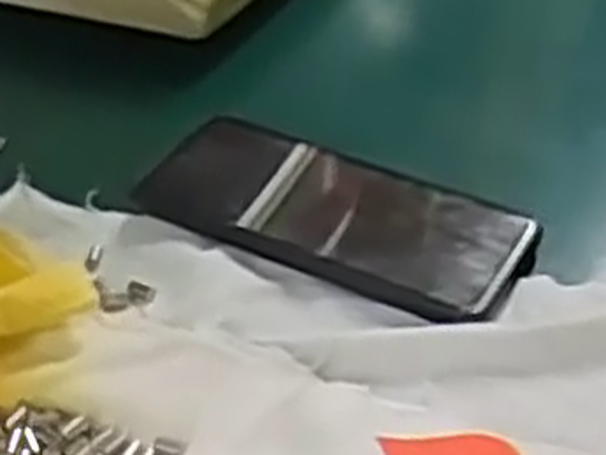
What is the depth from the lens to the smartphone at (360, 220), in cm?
53.9
